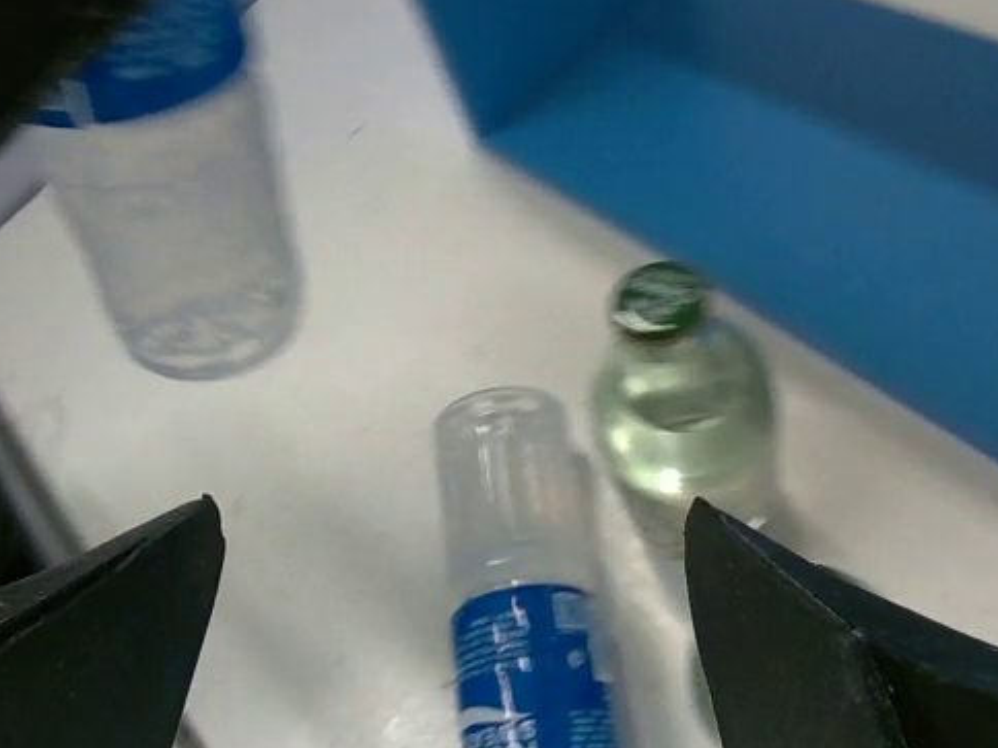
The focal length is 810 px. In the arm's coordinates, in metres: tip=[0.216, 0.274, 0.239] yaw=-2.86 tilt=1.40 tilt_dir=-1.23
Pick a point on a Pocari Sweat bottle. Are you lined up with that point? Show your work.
Pocari Sweat bottle: at (537, 724)
Where the gripper would land if lowered vertically: (652, 718)
Error right in the image ≈ -0.031 m
Error up in the image ≈ -0.010 m
Image right, in the arm's axes = (cos(yaw), sin(yaw)) = (cos(-2.86), sin(-2.86)) = (-0.961, -0.278)
Image up, in the arm's axes = (-sin(yaw), cos(yaw)) = (0.278, -0.961)
Move = error right × image right + error up × image up = -0.031 × (-0.961, -0.278) + (-0.010) × (0.278, -0.961) = (0.027, 0.018) m
New position = tip + move = (0.216, 0.274) + (0.027, 0.018) = (0.243, 0.292) m
Distance to move = √(0.027² + 0.018²) = 0.032 m
Lined up (within 0.02 m)? 0.032 ≥ 0.02, so no
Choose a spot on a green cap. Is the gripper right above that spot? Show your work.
Green cap: at (660, 295)
Where the gripper would land if lowered vertically: (652, 718)
Error right in the image ≈ 0.039 m
Error up in the image ≈ 0.087 m
Image right, in the arm's axes = (cos(yaw), sin(yaw)) = (cos(-2.86), sin(-2.86)) = (-0.961, -0.278)
Image up, in the arm's axes = (-sin(yaw), cos(yaw)) = (0.278, -0.961)
Move = error right × image right + error up × image up = 0.039 × (-0.961, -0.278) + 0.087 × (0.278, -0.961) = (-0.013, -0.094) m
New position = tip + move = (0.216, 0.274) + (-0.013, -0.094) = (0.203, 0.180) m
Distance to move = √((-0.013)² + (-0.094)²) = 0.095 m
Lined up (within 0.02 m)? 0.095 ≥ 0.02, so no
